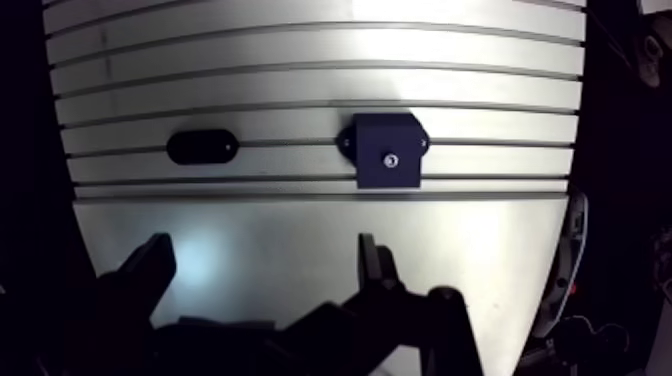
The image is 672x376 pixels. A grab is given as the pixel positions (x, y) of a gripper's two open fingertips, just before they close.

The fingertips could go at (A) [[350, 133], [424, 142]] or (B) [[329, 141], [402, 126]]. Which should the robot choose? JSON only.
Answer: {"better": "A", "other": "finger_hits_object"}

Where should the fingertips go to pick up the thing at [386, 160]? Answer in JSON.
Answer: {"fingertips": [[349, 150], [425, 150]]}

